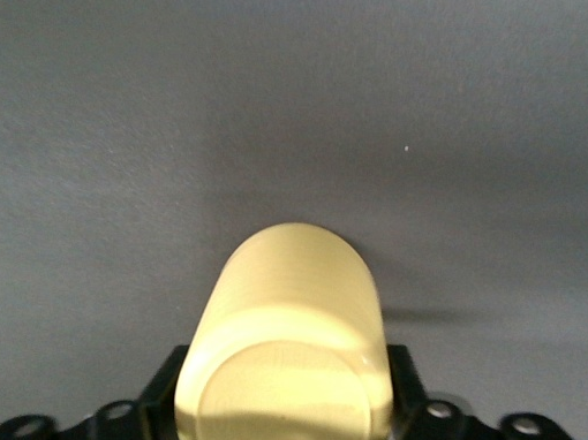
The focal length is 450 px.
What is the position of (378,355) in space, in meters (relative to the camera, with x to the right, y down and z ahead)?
(0.023, 0.037, 0.122)

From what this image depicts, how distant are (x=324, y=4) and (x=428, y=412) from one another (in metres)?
0.160

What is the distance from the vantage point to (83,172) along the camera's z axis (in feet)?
0.648

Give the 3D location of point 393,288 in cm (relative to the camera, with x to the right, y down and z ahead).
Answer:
(4.5, 3.1, 19.9)

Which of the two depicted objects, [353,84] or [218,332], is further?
[353,84]

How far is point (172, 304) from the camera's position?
20.3 centimetres

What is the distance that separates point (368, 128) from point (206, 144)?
2.76 inches

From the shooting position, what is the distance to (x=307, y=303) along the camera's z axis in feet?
0.401

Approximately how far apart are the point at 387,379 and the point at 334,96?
11.9 cm

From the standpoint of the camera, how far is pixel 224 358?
117 millimetres

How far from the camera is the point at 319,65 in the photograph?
189 millimetres

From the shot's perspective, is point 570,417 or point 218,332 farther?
point 570,417

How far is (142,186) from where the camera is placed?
197mm

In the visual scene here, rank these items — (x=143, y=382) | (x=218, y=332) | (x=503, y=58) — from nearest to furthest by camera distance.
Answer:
(x=218, y=332) → (x=503, y=58) → (x=143, y=382)

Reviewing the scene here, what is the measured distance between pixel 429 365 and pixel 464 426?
10.1 cm

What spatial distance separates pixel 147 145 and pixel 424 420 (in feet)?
0.502

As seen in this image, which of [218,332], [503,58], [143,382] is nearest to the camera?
[218,332]

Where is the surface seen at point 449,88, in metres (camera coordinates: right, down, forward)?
(0.067, -0.057, 0.188)

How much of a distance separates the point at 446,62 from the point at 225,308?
0.139m

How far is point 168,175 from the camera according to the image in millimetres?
196

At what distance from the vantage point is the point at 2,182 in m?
0.199

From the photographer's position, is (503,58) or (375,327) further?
(503,58)

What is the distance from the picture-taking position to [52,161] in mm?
197
